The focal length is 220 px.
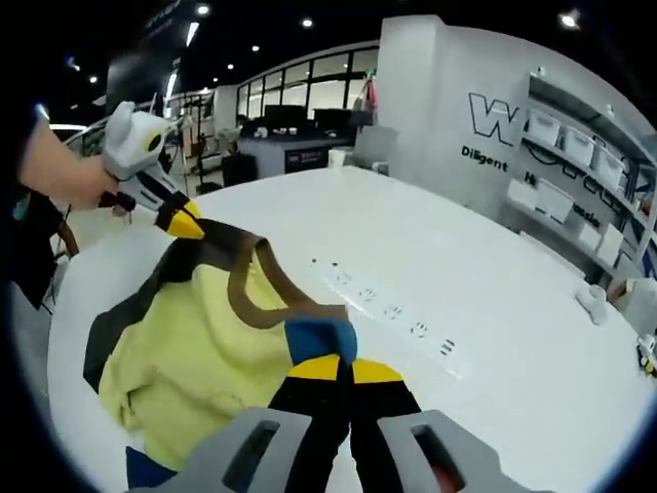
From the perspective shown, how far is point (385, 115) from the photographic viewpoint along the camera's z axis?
207.0 cm

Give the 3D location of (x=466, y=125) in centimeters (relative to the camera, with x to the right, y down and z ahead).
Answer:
(132.7, -138.4, 169.5)

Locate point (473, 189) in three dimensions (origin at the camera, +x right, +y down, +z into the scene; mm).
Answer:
(1430, -727, 1938)

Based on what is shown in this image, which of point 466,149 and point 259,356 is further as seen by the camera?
point 466,149

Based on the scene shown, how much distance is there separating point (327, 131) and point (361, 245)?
263.4 cm

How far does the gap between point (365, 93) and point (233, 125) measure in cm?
470.3

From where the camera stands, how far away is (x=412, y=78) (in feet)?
5.390

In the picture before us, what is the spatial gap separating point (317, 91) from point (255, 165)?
2423 millimetres

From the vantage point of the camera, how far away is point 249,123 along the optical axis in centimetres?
220.7

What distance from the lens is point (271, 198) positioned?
537 mm

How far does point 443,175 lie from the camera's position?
2.107 metres

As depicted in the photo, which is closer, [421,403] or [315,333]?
[315,333]

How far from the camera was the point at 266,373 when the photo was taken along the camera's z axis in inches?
6.06

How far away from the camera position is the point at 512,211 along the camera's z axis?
1.569 metres

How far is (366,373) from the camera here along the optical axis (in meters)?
0.088

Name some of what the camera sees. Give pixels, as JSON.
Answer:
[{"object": "wall lettering", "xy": [513, 135]}]

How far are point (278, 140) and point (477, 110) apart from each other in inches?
83.88

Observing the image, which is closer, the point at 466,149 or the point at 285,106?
the point at 466,149
